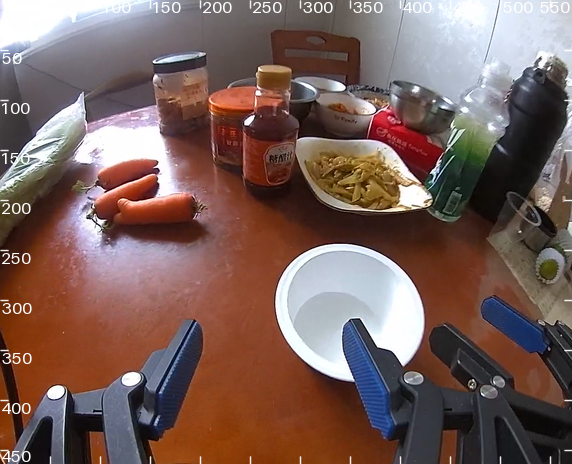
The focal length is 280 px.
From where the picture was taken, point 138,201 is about 27 centimetres away.
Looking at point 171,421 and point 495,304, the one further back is point 495,304.
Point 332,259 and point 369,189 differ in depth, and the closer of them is point 332,259.
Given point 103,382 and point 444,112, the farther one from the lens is point 444,112.
